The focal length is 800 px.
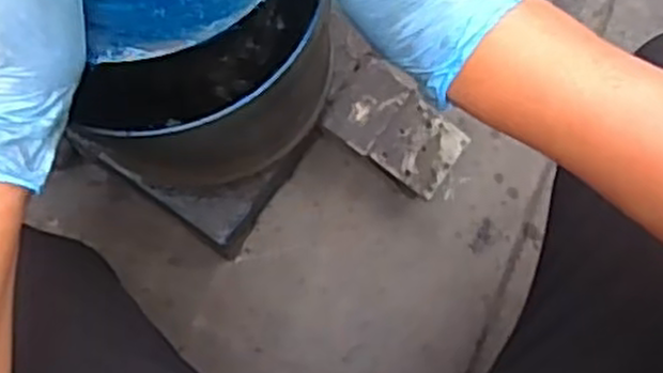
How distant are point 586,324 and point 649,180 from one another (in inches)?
6.96

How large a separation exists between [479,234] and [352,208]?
134mm

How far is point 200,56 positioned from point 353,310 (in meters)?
0.363

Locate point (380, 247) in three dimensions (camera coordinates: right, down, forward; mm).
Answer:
(51, 61, 808)

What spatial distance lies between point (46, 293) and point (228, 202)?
23.6 centimetres

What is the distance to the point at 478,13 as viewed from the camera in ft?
1.143

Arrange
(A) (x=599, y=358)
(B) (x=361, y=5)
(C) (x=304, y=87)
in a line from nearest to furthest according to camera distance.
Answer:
(B) (x=361, y=5)
(A) (x=599, y=358)
(C) (x=304, y=87)

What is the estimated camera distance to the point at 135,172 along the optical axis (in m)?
0.734

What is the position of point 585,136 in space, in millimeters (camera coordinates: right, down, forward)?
(110, -22, 336)

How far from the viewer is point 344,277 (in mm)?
809

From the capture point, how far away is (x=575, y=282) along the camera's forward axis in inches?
19.13

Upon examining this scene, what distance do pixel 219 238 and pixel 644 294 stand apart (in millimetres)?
404

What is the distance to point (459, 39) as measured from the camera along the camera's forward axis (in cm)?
35.1

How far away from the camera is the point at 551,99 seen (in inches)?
13.35

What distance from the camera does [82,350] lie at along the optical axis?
514 mm

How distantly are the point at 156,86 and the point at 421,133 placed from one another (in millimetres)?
287

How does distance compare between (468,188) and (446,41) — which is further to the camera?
(468,188)

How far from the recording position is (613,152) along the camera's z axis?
1.089 ft

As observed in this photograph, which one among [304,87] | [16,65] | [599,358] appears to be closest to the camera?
[16,65]

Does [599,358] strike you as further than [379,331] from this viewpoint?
No

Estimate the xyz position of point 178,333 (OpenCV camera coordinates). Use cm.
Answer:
(-14.7, 14.3, 79.7)

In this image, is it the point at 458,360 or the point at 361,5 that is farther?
the point at 458,360

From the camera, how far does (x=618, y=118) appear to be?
32.9 centimetres
